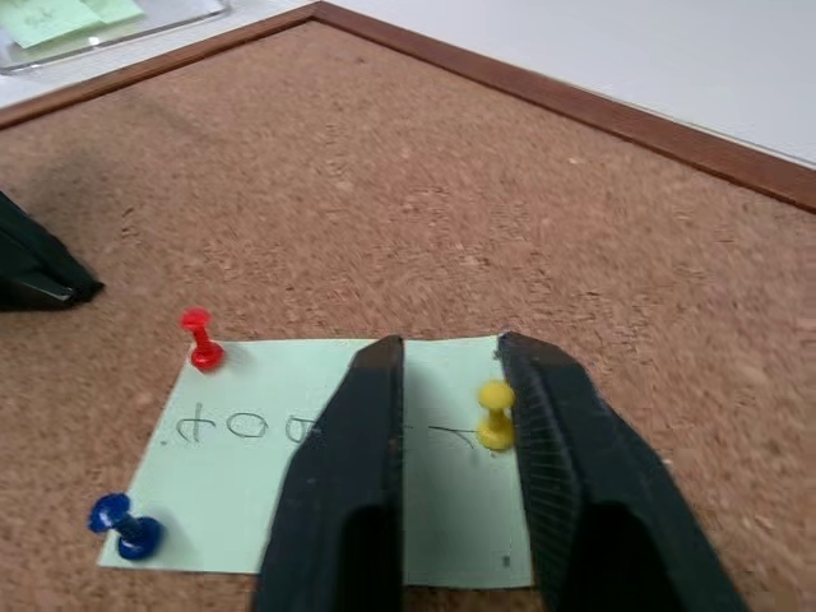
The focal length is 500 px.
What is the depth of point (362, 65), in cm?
22.4
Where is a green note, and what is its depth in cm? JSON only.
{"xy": [32, 22], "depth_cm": 31.1}
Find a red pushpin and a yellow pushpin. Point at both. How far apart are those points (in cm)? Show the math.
Red pushpin: at (208, 356), depth ~ 11.4 cm
Yellow pushpin: at (494, 432), depth ~ 9.5 cm
Gap across the image ~ 6.3 cm
Depth gap = 11.4 - 9.5 = 1.9 cm
Distance = sqrt(gap across the image**2 + depth gap**2) = sqrt(6.3**2 + 1.9**2) = 6.6 cm
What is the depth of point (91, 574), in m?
0.09
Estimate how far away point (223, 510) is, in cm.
9.3
